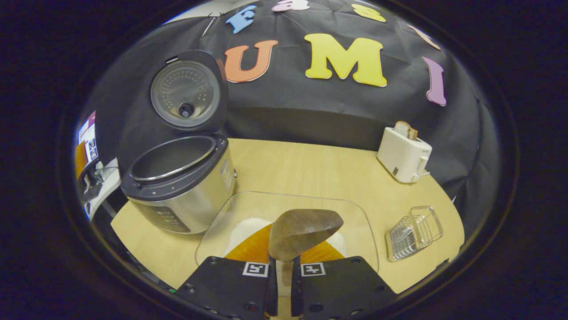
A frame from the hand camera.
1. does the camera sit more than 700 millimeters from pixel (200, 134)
no
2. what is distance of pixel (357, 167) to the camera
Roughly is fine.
around 505 millimeters
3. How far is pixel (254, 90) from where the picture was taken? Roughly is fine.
around 621 millimeters
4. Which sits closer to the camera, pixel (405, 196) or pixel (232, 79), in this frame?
pixel (405, 196)
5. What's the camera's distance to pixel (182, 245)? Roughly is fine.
around 221 millimeters
